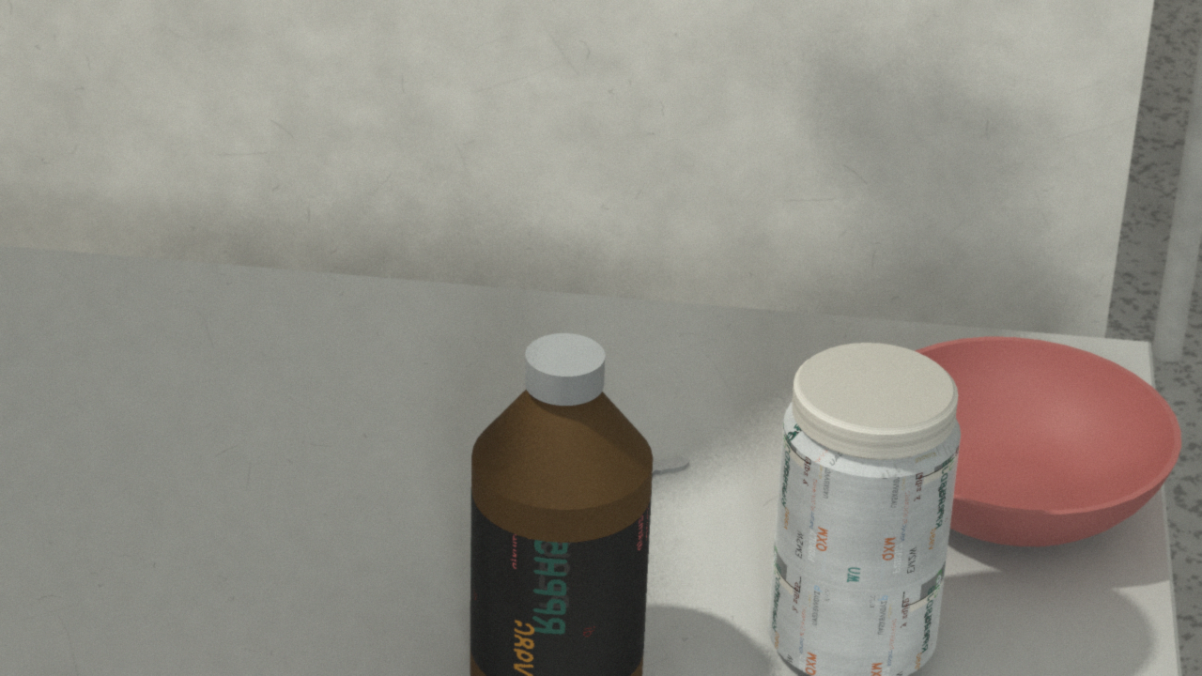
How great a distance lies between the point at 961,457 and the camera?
130.0 cm

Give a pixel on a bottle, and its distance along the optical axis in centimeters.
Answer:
[560,525], 108.8 centimeters

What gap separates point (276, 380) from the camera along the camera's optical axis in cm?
134.4

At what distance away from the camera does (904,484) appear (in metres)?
1.110

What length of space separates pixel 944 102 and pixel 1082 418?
0.400 m

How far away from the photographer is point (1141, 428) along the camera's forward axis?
4.211ft

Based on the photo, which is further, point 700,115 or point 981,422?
point 700,115

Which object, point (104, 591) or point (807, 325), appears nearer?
point (104, 591)

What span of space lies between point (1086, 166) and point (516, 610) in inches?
26.69

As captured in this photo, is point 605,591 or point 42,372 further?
point 42,372

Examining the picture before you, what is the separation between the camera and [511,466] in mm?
1091

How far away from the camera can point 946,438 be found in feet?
3.681

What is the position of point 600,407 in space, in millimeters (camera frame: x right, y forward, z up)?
(0, 1093, -26)

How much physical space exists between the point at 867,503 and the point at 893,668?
3.33 inches

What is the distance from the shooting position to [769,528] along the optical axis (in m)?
1.258

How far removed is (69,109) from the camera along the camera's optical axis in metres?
1.734

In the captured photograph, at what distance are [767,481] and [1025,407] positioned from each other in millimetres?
126

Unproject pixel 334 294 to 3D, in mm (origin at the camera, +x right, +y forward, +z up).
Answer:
(-129, 1410, 21)
